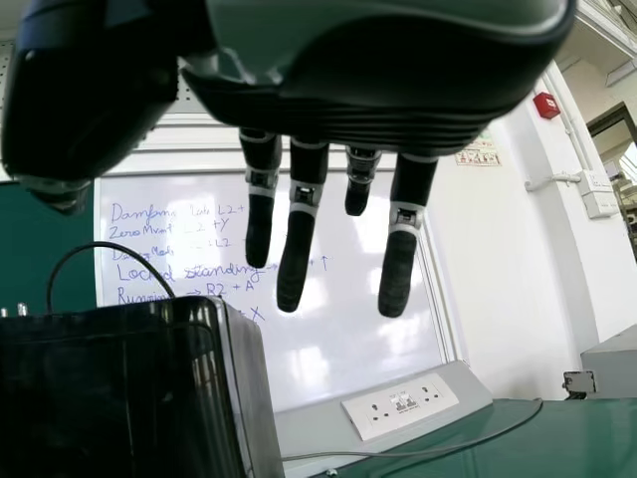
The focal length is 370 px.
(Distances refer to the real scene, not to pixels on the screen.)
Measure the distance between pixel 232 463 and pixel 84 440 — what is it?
0.063 metres

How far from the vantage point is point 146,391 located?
121 millimetres

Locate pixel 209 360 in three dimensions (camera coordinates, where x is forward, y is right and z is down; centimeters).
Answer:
(13.3, -4.9, 5.8)

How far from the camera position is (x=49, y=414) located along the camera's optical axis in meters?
0.107

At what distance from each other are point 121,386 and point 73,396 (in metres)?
0.024

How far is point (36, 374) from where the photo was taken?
112mm

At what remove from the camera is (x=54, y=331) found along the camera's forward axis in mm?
121

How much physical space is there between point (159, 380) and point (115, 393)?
0.067 ft

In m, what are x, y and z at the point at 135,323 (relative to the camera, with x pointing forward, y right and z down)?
(0.131, -0.080, 0.044)

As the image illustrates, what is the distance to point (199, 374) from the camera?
5.06 inches

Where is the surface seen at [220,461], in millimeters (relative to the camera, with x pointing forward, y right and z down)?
(116, -43, 95)

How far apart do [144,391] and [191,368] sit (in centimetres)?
2.2

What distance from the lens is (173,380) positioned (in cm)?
12.5

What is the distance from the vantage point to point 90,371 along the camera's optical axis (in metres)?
0.119

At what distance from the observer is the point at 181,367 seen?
0.128 metres

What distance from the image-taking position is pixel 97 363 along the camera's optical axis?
0.121 metres

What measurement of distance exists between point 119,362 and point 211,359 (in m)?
0.039
